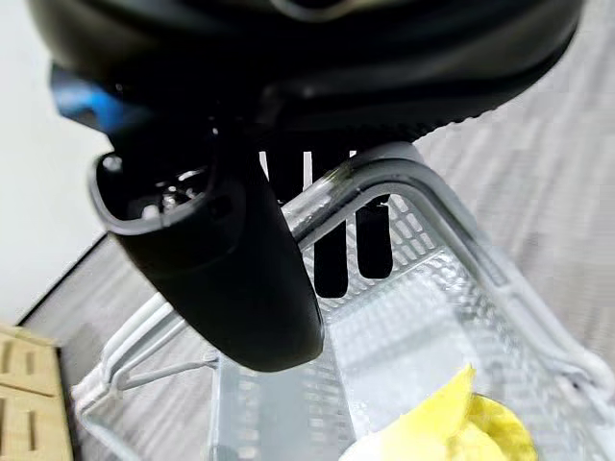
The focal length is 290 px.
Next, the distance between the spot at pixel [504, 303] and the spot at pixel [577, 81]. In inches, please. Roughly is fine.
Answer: Between the spot at pixel [504, 303] and the spot at pixel [577, 81], the distance is 49 in.
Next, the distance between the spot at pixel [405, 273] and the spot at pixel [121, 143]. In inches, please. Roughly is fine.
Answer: Between the spot at pixel [405, 273] and the spot at pixel [121, 143], the distance is 16 in.
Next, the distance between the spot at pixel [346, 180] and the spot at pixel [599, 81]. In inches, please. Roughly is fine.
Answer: Between the spot at pixel [346, 180] and the spot at pixel [599, 81], the distance is 49 in.
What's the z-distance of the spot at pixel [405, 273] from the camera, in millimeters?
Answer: Seen from the camera, the spot at pixel [405, 273] lies at a depth of 417 mm.
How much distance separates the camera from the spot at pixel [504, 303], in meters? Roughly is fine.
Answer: In camera coordinates, the spot at pixel [504, 303] has a depth of 0.10 m.
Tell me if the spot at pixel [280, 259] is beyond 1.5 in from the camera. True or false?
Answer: true
